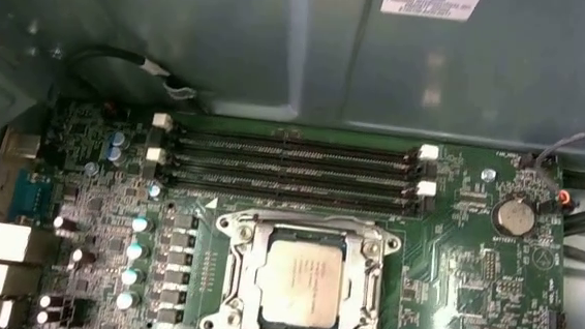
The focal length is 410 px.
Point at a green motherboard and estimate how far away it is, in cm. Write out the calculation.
Pixel: (459, 257)
Edge pixels: (45, 277), (562, 275)
Apparent span = √((562 − 45)² + (277 − 275)²) = 517 px
Physical span ≈ 28.6 cm
Distance from the camera = focal length × physical span / apparent span = 410 × 28.6 / 517 = 22.7 cm
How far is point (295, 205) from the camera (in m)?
0.231
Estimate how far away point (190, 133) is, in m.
0.236
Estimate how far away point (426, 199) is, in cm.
21.4
